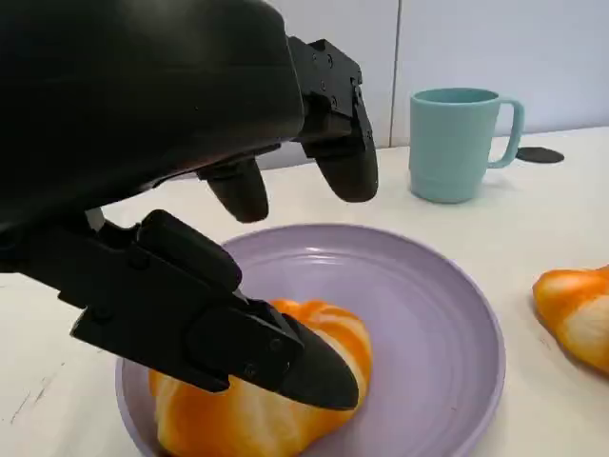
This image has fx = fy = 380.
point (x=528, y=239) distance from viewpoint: 0.315m
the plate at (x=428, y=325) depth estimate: 0.225m
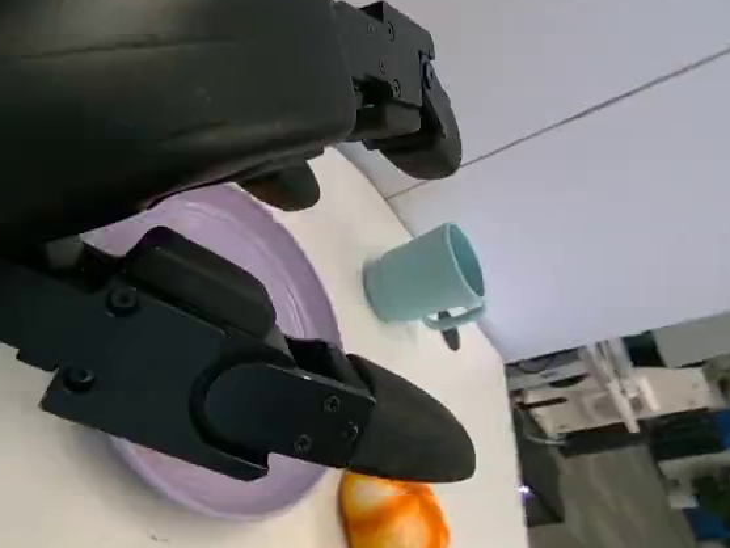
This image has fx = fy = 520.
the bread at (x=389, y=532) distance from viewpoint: 0.340m
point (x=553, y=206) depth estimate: 0.600m
